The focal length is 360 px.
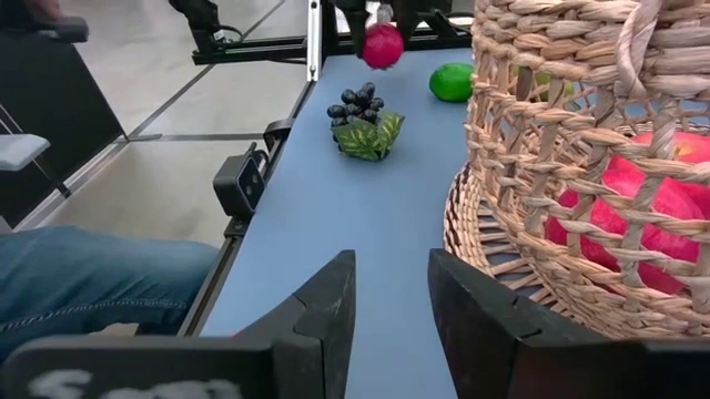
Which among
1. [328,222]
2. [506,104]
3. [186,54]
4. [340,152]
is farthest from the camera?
[186,54]

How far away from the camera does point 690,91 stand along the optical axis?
0.110 m

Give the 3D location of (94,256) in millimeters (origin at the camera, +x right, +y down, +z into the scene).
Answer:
(-428, 91, 581)

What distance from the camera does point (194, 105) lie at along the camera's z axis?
97.64 inches

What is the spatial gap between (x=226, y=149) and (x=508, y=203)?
78.78 inches

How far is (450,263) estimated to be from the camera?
0.093 meters

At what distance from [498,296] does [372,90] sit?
1.334 ft

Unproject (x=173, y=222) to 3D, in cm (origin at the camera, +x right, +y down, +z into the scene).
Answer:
(-82.0, 9.5, 160.1)

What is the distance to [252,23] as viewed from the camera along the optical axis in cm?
358.0

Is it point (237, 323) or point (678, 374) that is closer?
point (678, 374)

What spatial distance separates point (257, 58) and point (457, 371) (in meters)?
0.727

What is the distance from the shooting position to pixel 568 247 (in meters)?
0.177

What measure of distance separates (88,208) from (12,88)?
61.4cm

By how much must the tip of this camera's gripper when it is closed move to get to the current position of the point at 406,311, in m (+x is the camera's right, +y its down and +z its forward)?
(0.026, 0.063, 0.155)

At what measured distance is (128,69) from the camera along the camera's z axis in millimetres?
3156

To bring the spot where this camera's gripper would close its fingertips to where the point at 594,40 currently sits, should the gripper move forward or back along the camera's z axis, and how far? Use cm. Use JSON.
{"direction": "forward", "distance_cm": 2.3}

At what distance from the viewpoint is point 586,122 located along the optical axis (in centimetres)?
14.5

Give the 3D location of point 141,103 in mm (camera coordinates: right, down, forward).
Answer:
(-1569, -712, 2597)

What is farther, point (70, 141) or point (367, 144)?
point (70, 141)

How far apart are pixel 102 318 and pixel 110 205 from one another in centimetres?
142.0

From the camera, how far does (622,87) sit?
12.4 cm

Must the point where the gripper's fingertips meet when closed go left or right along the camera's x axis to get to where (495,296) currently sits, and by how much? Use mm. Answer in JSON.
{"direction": "right", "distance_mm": 18}

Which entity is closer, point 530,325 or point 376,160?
point 530,325

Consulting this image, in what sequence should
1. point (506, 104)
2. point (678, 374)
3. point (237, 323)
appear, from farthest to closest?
point (237, 323) → point (506, 104) → point (678, 374)

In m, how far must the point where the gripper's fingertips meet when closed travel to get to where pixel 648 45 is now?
0.111

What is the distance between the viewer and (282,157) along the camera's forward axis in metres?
0.426

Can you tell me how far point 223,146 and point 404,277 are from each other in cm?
195.5
